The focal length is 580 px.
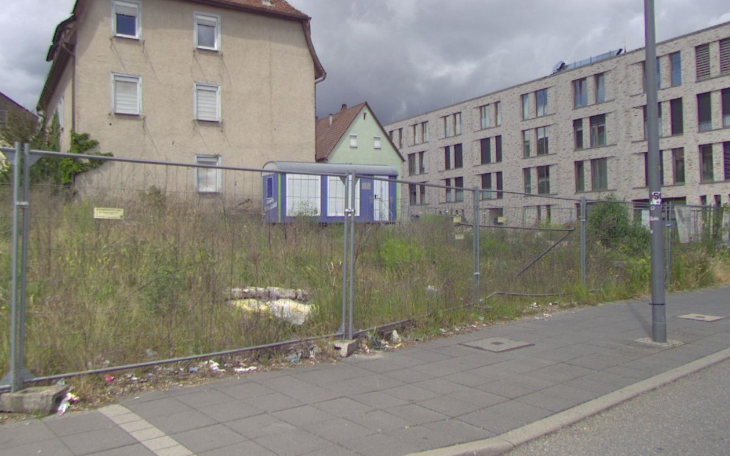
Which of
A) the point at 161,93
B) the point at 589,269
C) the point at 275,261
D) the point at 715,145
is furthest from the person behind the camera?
the point at 715,145

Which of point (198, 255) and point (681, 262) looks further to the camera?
point (681, 262)

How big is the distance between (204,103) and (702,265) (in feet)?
59.8

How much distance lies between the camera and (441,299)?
8603 millimetres

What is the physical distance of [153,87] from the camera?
881 inches

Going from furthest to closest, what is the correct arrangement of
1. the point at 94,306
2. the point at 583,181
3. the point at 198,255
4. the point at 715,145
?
1. the point at 583,181
2. the point at 715,145
3. the point at 198,255
4. the point at 94,306

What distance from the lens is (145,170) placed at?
22151mm

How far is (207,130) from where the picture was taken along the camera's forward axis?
2364cm

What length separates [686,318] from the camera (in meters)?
9.69

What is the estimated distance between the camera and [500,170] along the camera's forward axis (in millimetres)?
57354

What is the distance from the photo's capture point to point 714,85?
135 feet

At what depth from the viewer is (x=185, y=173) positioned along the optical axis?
2309 centimetres

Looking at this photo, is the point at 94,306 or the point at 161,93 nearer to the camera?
the point at 94,306

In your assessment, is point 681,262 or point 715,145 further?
point 715,145

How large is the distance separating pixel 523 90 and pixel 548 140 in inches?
209

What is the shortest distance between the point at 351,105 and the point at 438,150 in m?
16.7

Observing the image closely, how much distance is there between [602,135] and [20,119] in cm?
4201

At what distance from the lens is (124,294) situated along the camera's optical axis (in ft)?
21.3

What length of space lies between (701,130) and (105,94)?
38.7m

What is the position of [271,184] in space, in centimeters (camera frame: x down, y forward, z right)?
(-175, 2353, -393)

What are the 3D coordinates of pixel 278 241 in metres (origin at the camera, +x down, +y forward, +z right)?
(0.24, 10.79, -1.66)

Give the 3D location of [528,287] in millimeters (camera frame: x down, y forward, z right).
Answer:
(1021, 10897, 2916)

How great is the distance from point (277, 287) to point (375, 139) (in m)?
42.9
